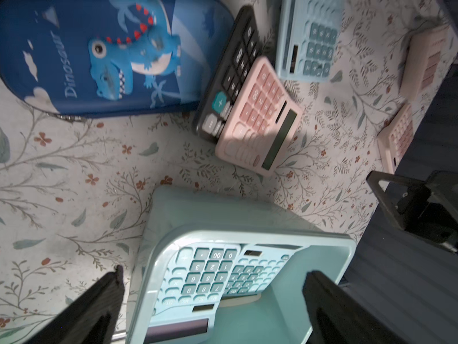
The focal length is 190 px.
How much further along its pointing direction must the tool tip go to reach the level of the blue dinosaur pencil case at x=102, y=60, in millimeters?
137 mm.

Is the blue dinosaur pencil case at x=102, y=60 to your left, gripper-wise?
Yes.

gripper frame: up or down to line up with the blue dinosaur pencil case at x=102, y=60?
Up.

